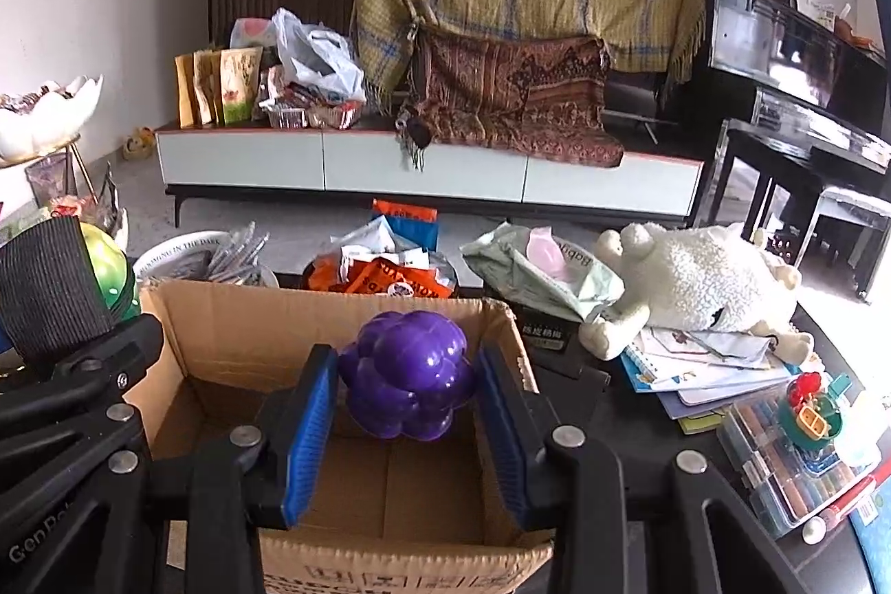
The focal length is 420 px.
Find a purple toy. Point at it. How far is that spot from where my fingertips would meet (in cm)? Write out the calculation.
Where the fingertips would meet: pixel (410, 358), depth ≈ 12.9 cm
Purple toy: pixel (404, 372), depth ≈ 10.2 cm
Ahead = object depth − fingertip depth = 10.2 − 12.9 = -2.7 cm
Right of the fingertips ≈ -0.2 cm
Down from the fingertips ≈ -0.4 cm
Distance = √(ahead² + right² + down²) = √((-2.7)² + (-0.2)² + (-0.4)²) = 2.7 cm
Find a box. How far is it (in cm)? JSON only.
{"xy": [404, 525], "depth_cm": 23.7}
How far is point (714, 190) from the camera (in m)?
1.640
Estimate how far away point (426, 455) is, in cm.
28.3
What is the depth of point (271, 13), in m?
1.463
